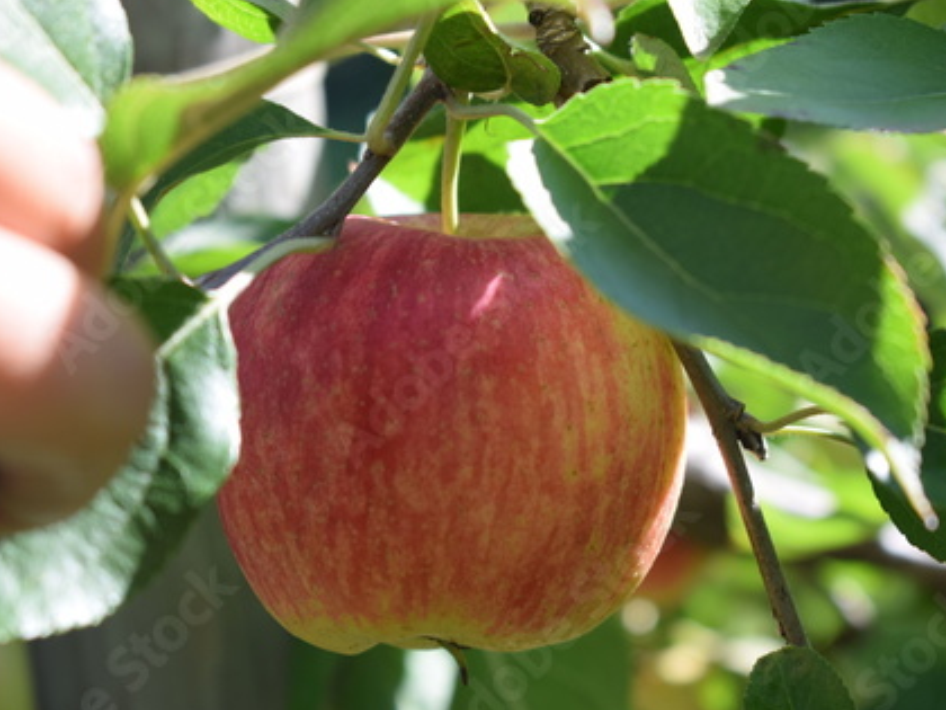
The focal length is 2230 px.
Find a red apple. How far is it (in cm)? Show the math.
Pixel: (449, 442)
Edges: (246, 406), (679, 478)
Apparent size = sqrt((679 - 246)**2 + (478 - 406)**2) = 439 px
Real size ~ 7.5 cm
Depth = focal length * real size / apparent size = 2230 * 7.5 / 439 = 38.1 cm
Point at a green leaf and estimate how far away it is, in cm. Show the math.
Pixel: (733, 253)
Edges: (552, 118), (922, 397)
Apparent size = sqrt((922 - 552)**2 + (397 - 118)**2) = 463 px
Real size ~ 7.1 cm
Depth = focal length * real size / apparent size = 2230 * 7.1 / 463 = 34.2 cm
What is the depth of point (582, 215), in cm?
34.8
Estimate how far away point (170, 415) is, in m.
0.33
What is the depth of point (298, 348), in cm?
37.9
